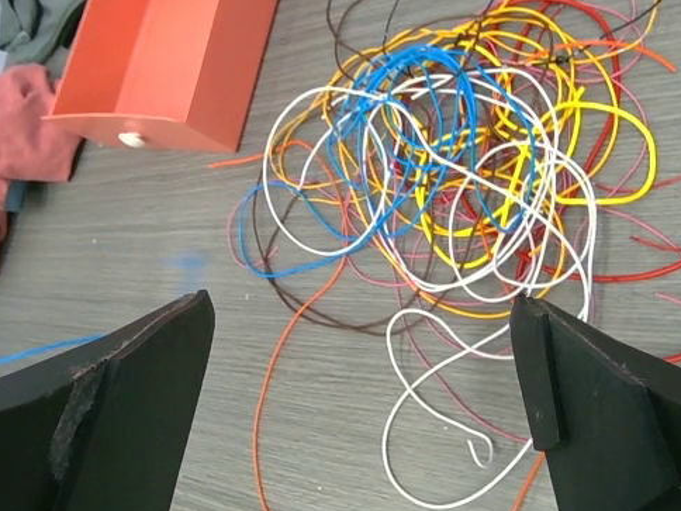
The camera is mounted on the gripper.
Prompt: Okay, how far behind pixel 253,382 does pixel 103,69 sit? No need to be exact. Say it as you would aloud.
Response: Six inches.

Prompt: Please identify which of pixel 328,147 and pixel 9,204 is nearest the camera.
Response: Pixel 328,147.

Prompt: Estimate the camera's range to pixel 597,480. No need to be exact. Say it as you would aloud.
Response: Four inches.

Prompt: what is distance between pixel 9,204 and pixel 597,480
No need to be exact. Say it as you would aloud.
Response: Twenty-four inches.

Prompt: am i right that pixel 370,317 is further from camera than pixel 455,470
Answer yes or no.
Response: Yes.

